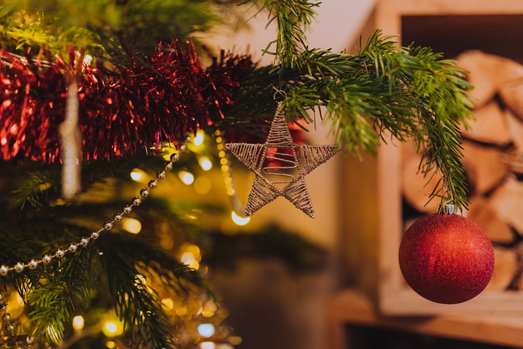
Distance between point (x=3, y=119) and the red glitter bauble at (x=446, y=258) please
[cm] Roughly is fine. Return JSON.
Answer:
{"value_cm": 31}
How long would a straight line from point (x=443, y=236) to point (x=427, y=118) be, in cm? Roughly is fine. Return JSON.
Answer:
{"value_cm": 8}
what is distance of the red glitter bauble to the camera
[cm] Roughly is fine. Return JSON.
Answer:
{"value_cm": 33}
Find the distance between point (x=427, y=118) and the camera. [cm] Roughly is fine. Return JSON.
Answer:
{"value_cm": 33}
